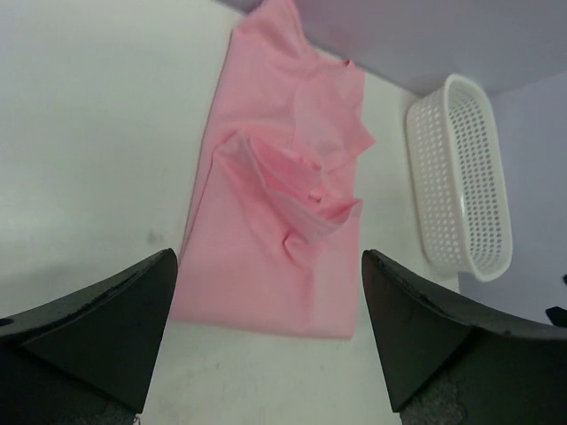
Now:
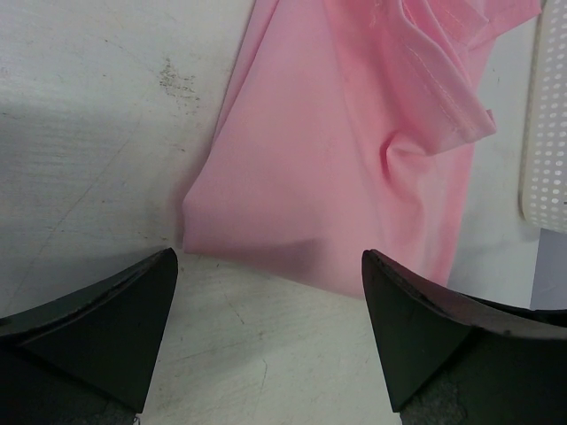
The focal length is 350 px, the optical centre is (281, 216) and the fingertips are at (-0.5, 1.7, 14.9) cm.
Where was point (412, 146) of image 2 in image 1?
[298, 240]
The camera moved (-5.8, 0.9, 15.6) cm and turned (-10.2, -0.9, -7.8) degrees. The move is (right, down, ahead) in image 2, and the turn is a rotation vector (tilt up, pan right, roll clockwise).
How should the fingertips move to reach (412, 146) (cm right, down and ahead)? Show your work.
In image 1: (298, 240)
Lens distortion: small
Corrected for the turn = (298, 240) rotated by (10.2, 0.9, 7.8) degrees = (304, 180)
Parallax in x = 304 - 412 = -108 px
Pixels from centre = 304 - 281 = 23 px
Depth = (focal length × move right - pixels from centre × move ahead) / parallax = (350 × (-5.8) - 23 × 15.6) / (-108) = (-2030 - 358.8) / (-108) = -2388.8 / (-108) = 22.1 cm
Right of the camera = (x - centre x) × depth / focal length = (412 - 281) × 22.1 / 350 = 8.3 cm
Down from the camera = (y - centre y) × depth / focal length = (146 - 216) × 22.1 / 350 = -4.4 cm
Offset = (right, down, depth) - fingertips = (8.3, -4.4, 22.1) - (-0.5, 1.7, 14.9) = (8.8, -6.1, 7.2) cm
Between the fingers? no
